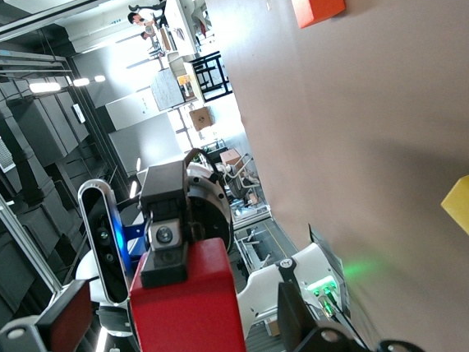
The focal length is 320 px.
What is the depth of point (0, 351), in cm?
9.7
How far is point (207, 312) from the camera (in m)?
0.165
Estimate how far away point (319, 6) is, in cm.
43.1
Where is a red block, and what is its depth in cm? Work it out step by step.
Pixel: (188, 320)
Edges: (134, 318), (236, 299)
Size in pixels = sqrt((236 - 134)^2 + (318 - 299)^2) = 104 px
True size: about 5.4 cm
Distance from the camera = focal length * true size / size in pixels = 320 * 5.4 / 104 = 16.6 cm
